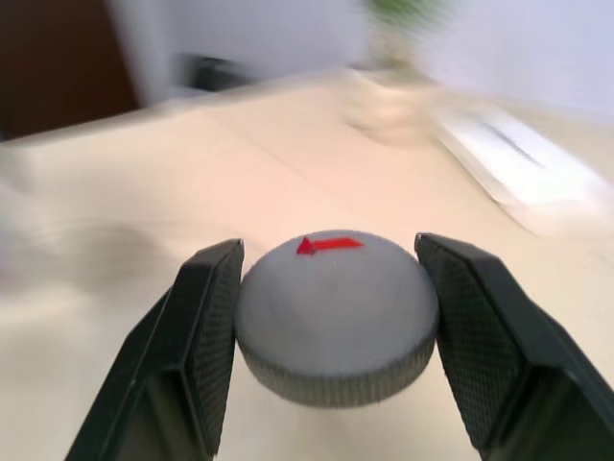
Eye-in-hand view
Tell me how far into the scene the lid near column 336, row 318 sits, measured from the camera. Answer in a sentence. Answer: The lid near column 336, row 318 sits 3.1 inches from the camera.
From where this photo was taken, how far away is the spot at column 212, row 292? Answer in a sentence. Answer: The spot at column 212, row 292 has a depth from the camera of 2.7 inches.
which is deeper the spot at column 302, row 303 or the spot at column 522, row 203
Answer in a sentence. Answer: Out of the spot at column 302, row 303 and the spot at column 522, row 203, the one further from the camera is the spot at column 522, row 203.
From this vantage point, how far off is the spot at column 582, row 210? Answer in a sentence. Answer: Along the camera's viewing axis, the spot at column 582, row 210 is 13.6 inches out.
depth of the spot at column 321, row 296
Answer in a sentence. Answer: The distance from the camera to the spot at column 321, row 296 is 3.3 inches.
